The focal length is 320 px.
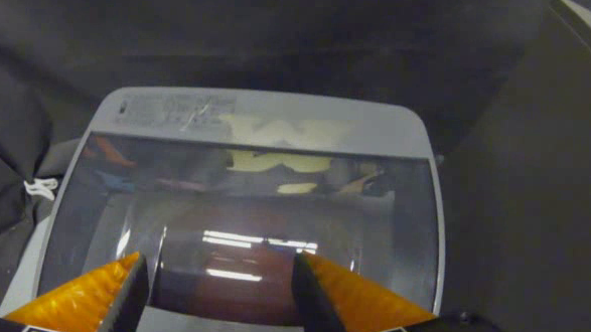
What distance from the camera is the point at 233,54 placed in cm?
33.7

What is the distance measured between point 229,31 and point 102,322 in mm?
314

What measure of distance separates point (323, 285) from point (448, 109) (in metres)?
0.45

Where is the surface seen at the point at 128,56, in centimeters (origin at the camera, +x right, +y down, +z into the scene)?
(-18.8, -14.2, 31.5)

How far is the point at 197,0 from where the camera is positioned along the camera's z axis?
25.7 centimetres

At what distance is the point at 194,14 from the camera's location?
274mm

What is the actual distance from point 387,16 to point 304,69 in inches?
4.96

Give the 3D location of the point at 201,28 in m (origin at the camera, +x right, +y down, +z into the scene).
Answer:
(-0.091, -0.161, 0.294)

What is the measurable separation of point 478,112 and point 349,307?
0.50 metres

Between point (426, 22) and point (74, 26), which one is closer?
point (74, 26)

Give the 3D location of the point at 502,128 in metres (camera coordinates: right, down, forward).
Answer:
(0.352, -0.057, 0.454)

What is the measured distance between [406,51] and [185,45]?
26.4 cm

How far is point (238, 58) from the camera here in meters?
0.34

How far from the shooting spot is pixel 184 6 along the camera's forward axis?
261 millimetres

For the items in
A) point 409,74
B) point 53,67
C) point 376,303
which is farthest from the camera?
point 409,74

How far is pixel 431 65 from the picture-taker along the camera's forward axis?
15.39 inches

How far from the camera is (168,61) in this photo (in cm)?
33.4

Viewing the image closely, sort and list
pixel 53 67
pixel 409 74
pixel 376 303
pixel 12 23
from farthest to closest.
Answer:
pixel 409 74
pixel 53 67
pixel 12 23
pixel 376 303

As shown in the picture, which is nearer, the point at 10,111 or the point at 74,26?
the point at 74,26

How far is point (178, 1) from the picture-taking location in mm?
253

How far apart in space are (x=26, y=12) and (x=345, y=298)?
1.292 ft

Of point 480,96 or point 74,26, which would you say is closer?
point 74,26

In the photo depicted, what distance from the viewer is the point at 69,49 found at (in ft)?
0.93
